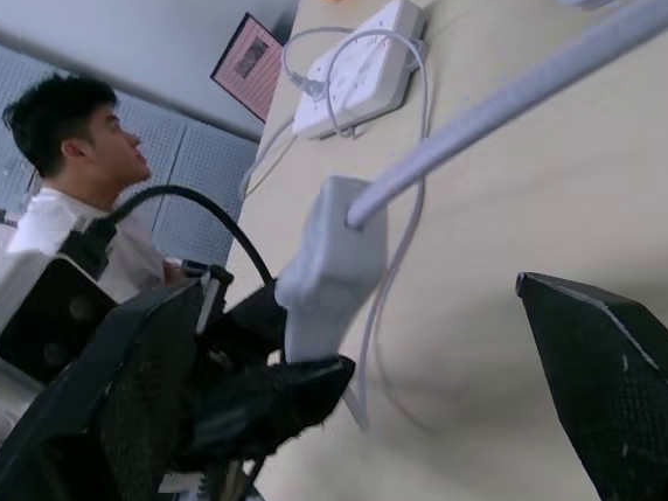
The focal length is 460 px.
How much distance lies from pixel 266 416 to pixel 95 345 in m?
0.072

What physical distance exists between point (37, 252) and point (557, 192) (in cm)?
21.4

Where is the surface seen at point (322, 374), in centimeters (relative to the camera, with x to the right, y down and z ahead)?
(-0.3, 3.3, 12.1)

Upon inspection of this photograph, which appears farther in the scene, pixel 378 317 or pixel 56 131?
pixel 56 131

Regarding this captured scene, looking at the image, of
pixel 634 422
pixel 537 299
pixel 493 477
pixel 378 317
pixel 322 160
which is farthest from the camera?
pixel 322 160

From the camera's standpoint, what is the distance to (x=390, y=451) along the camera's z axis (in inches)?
9.87

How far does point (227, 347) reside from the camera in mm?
184

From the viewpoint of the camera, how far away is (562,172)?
0.700 feet

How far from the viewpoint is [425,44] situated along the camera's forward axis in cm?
35.4

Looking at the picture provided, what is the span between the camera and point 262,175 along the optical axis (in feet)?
2.368

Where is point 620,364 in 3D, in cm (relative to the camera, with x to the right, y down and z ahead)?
(4.3, 1.7, 7.0)

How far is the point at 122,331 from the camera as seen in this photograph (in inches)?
2.72

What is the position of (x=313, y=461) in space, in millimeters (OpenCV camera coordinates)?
(-14, 141, 307)

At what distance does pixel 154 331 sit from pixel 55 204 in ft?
3.250

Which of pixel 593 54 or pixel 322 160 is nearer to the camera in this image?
pixel 593 54

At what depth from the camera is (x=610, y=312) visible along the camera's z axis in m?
0.073

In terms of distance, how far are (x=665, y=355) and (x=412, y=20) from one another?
0.353 m

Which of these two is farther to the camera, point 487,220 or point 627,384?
point 487,220

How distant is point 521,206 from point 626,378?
17.1 cm

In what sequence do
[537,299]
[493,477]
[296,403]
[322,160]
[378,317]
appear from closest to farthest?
1. [537,299]
2. [296,403]
3. [493,477]
4. [378,317]
5. [322,160]

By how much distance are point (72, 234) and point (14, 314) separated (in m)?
0.064

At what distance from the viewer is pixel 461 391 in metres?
0.223

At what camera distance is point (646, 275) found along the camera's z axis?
0.170 m
